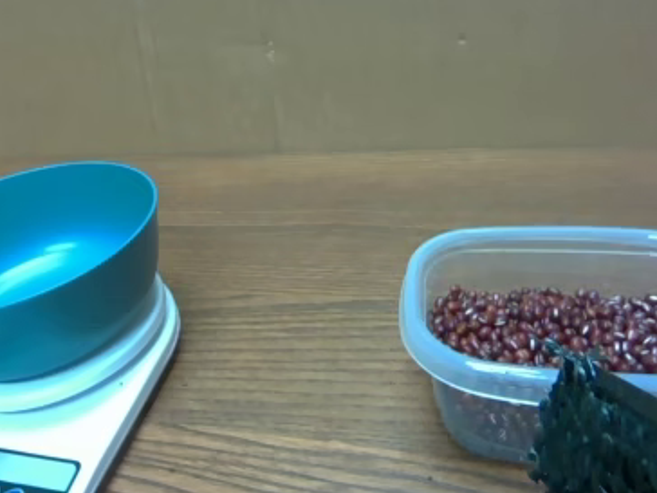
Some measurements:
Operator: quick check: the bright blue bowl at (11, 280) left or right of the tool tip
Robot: left
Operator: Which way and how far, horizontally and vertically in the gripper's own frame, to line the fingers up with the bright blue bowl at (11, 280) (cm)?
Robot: 18.1 centimetres to the left, 16.5 centimetres down
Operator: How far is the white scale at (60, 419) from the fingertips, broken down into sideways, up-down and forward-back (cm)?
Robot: 11.3 centimetres to the left, 17.9 centimetres down, 15.6 centimetres forward
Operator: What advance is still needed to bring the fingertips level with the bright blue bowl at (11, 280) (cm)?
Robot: ~26.4 centimetres
